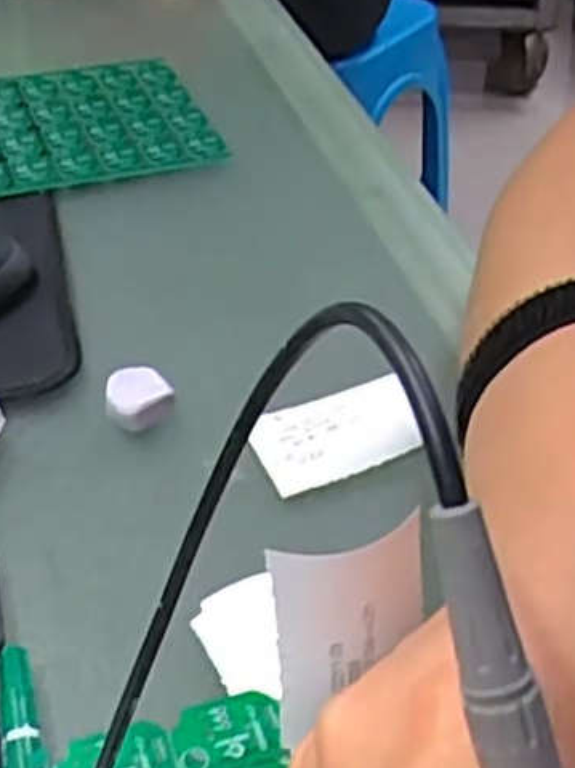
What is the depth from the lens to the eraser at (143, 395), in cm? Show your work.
Edges: (105, 399), (174, 399)
Actual size across the view: about 2.3 cm
Size in pixels = 174 - 105 = 69 px
Focal length: about 1060 px
Depth = focal length * actual size / size in pixels = 1060 * 2.3 / 69 = 35.3 cm
